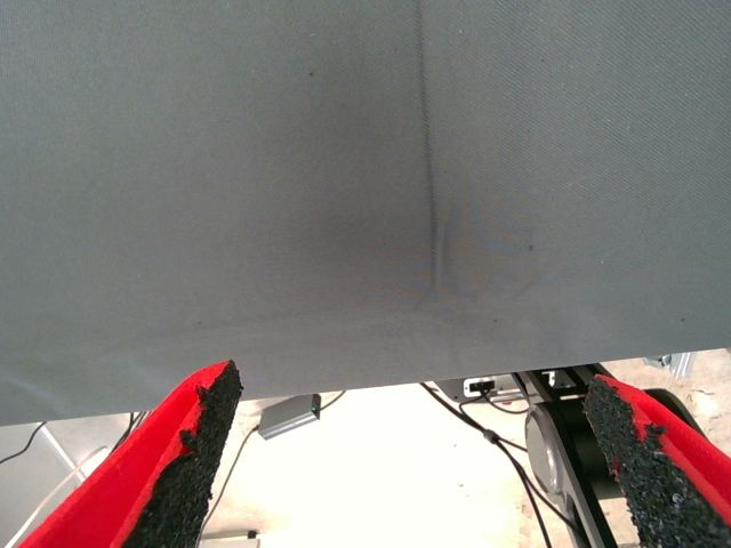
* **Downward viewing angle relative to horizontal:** 60 deg
